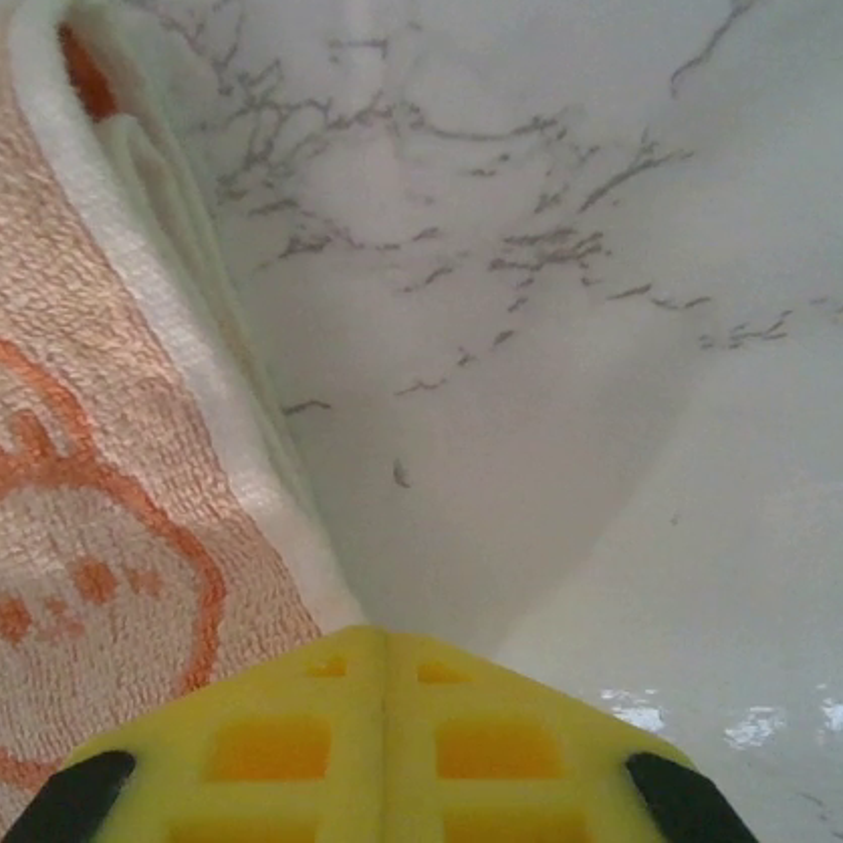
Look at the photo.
Estimate the sideways and vertical offset of the towel near column 27, row 521 from the gripper's line of sight. (Unit: cm)
=> left 5.2 cm, up 0.4 cm
if the hand moves 5 cm straight ahead, does it still fall short of the towel near column 27, row 521
Write 1 for yes and 0 for no.
=> 0
